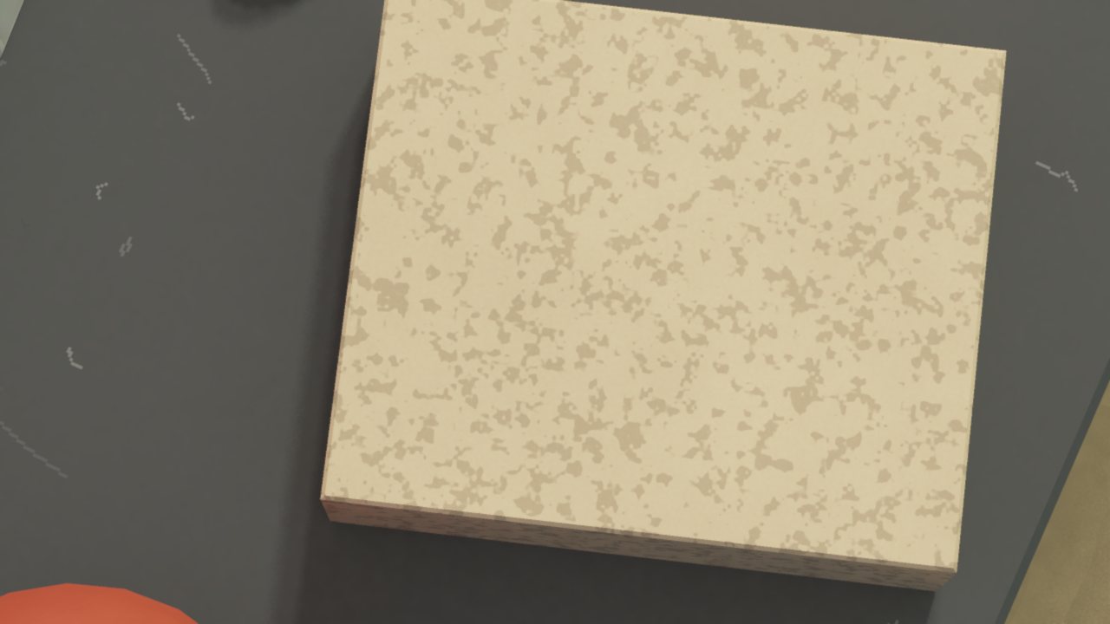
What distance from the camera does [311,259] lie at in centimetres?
72.1

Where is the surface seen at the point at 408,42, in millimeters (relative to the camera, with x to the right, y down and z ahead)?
(-29, -53, 693)

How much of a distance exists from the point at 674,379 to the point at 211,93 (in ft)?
0.395

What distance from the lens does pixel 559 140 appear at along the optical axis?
689 mm

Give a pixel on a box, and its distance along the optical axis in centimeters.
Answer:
(667,289), 68.4 centimeters

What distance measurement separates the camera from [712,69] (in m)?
0.692

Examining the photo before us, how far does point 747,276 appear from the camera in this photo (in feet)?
2.246

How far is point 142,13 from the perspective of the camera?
0.730 metres

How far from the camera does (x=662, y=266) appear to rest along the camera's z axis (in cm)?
68.5

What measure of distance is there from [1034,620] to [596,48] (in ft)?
3.199

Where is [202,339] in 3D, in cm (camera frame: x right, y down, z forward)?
(-7.2, 0.6, 71.8)

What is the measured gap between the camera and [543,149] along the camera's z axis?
68.9 cm

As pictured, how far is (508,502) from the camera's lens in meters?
0.676

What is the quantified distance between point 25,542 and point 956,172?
201 mm

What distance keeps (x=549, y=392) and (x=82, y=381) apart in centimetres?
10.2
